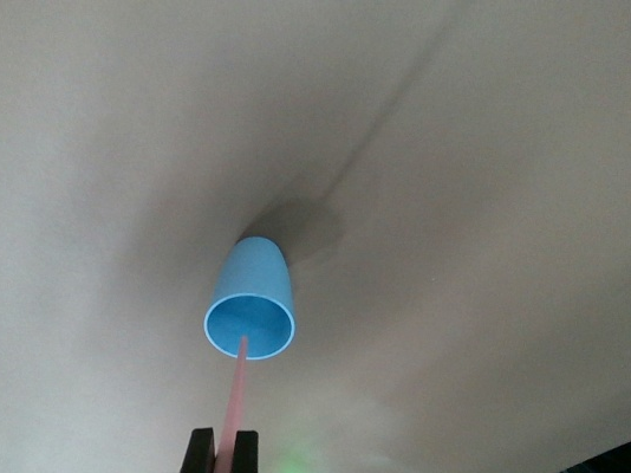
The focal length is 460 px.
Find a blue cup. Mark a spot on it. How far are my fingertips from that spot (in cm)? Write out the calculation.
Where the fingertips would meet: at (225, 452), depth ≈ 16.4 cm
Blue cup: at (257, 319), depth ≈ 43.5 cm
Forward = object depth − fingertip depth = 43.5 − 16.4 = 27.1 cm
Right of the fingertips ≈ 1.2 cm
Down from the fingertips ≈ -2.7 cm
Straight-line distance = √(forward² + right² + down²) = √(27.1² + 1.2² + (-2.7)²) = 27.3 cm
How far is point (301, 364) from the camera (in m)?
0.56
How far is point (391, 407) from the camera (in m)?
0.61
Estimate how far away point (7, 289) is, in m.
0.51
